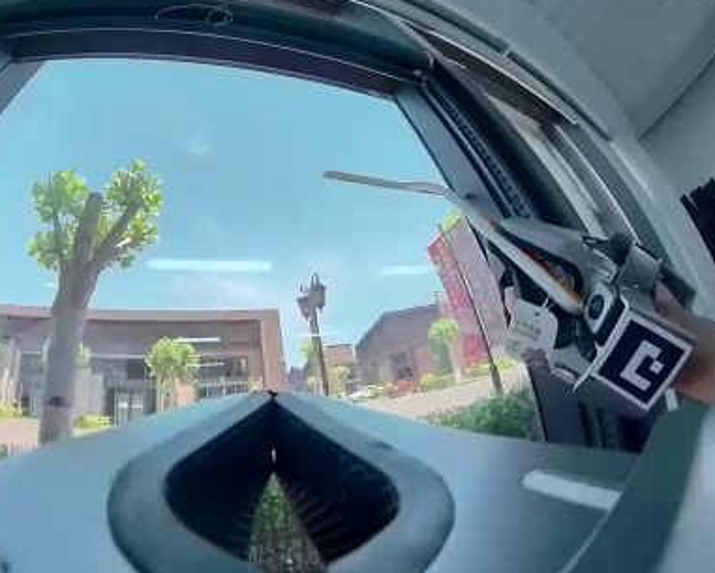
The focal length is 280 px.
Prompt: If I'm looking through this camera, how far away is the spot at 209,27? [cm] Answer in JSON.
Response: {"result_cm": 26.2}

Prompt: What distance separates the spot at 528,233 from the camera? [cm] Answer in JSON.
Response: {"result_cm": 22.7}

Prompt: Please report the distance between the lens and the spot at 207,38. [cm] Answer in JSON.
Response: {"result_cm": 27.0}

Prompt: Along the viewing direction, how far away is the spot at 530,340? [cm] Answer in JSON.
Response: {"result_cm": 19.4}

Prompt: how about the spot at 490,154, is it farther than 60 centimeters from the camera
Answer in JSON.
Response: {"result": false}

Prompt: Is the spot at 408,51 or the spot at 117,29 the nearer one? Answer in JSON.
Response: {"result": "spot at 117,29"}

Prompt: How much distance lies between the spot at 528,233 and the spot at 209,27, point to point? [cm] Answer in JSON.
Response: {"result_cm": 46.0}

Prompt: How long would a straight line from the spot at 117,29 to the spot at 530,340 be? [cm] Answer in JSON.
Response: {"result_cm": 56.9}

